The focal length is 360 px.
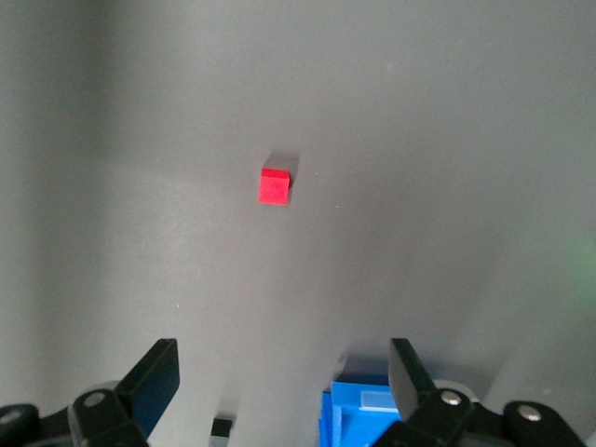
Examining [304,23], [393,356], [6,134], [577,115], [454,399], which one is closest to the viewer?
[454,399]

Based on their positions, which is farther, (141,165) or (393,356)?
(141,165)

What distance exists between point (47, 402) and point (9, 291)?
0.236 metres

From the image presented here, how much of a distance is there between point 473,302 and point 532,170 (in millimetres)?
224

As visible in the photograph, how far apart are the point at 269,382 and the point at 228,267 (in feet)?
0.807

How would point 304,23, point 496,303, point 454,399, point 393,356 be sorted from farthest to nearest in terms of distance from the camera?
point 496,303 > point 304,23 > point 393,356 > point 454,399

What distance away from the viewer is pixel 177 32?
0.404m

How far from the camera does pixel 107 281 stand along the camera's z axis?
0.535 meters

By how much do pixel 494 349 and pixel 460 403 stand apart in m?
0.635

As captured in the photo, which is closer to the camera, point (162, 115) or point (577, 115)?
point (162, 115)

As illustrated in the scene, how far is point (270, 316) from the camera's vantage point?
578 millimetres

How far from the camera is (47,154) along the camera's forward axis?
1.480 ft

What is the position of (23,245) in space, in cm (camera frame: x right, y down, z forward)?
(-38.9, 2.9, 50.2)

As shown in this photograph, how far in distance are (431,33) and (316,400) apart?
24.23 inches

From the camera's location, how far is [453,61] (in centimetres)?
43.2

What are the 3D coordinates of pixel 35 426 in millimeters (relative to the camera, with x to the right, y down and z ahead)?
(-72, 55, 98)

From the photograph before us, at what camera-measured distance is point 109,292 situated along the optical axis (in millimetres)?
543

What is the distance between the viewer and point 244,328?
0.586m

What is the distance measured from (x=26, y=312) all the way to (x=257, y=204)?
0.400 meters

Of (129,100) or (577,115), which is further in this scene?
(577,115)

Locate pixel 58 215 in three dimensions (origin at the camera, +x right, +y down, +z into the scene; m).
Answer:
(-0.330, -0.013, 0.487)

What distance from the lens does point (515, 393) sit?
68.3 centimetres

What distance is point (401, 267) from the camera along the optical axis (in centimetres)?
55.3
